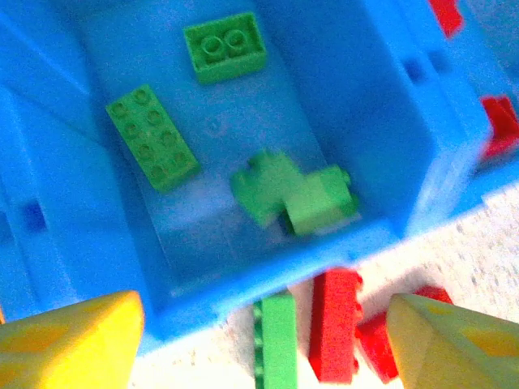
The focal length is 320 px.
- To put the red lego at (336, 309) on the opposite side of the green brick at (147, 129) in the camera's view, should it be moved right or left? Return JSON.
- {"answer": "left"}
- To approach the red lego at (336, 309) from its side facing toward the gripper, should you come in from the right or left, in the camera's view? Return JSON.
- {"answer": "left"}
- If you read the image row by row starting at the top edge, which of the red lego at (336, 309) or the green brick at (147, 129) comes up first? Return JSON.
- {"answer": "the green brick"}
